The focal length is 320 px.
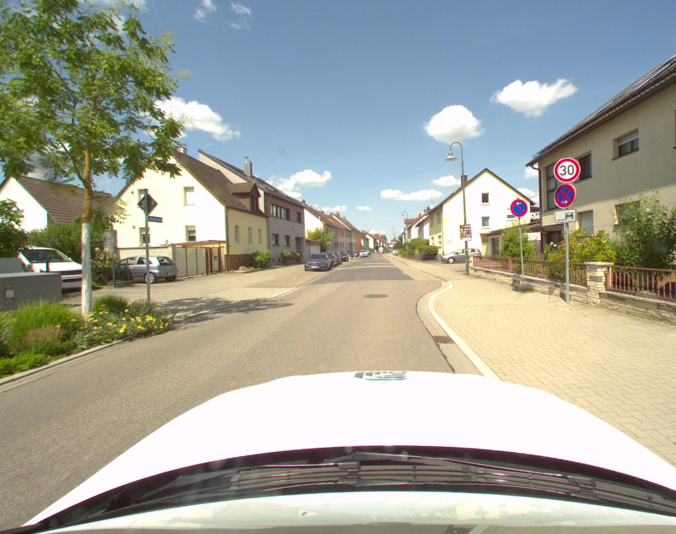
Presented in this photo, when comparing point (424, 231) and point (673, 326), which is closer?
point (673, 326)

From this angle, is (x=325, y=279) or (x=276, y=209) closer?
(x=325, y=279)

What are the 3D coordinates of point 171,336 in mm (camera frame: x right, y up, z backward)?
(-3325, -1367, -7162)

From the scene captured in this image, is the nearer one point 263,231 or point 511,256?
point 511,256

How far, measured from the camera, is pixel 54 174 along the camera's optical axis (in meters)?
7.68

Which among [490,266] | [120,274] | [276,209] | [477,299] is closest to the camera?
[477,299]

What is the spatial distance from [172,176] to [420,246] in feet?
104

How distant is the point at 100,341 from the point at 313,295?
21.0 ft

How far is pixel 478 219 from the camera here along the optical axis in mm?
35697

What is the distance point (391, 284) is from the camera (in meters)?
14.3

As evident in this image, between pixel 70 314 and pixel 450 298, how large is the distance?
344 inches

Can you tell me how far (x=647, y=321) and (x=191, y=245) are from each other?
88.2 feet

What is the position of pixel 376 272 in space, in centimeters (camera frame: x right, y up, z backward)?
(264, -33, -2160)

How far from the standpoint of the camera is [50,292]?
10220mm

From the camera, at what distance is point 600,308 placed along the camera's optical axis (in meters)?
6.72

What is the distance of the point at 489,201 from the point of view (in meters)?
35.4

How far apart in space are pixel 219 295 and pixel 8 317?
7486mm

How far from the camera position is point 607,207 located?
41.7 feet

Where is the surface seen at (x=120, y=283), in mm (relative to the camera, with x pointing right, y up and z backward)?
(-9932, -710, -16480)

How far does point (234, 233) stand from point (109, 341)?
21694mm

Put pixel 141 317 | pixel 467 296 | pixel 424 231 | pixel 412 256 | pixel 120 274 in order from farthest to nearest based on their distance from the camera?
1. pixel 424 231
2. pixel 412 256
3. pixel 120 274
4. pixel 467 296
5. pixel 141 317

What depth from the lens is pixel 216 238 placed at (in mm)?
25872

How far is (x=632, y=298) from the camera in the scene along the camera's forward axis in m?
5.79
